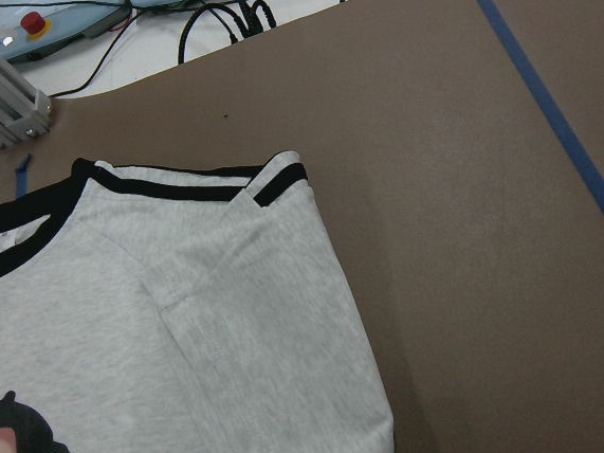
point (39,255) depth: 36.9 cm
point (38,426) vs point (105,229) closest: Point (38,426)
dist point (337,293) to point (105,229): 19.0 cm
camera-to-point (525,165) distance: 29.6 cm
